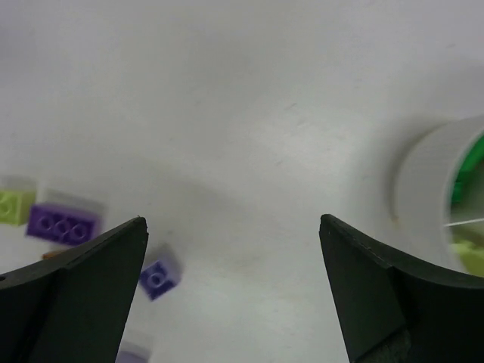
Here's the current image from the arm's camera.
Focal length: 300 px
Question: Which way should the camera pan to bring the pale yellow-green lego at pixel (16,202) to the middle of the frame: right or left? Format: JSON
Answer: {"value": "left"}

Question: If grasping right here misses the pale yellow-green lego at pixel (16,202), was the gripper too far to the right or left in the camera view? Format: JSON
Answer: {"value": "right"}

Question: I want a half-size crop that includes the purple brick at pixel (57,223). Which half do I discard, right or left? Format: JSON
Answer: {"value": "right"}

